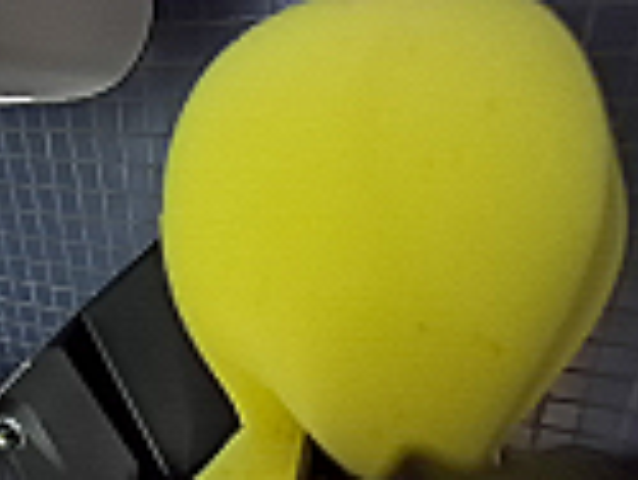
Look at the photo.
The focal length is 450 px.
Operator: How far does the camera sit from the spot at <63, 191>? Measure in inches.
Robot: 30.1
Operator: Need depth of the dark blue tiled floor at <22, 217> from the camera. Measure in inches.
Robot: 31.9
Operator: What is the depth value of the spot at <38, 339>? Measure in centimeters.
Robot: 91.2
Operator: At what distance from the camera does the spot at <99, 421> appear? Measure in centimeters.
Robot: 52.3
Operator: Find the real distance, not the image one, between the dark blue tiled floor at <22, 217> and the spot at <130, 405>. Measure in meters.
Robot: 0.502
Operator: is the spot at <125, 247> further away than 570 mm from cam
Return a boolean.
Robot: true
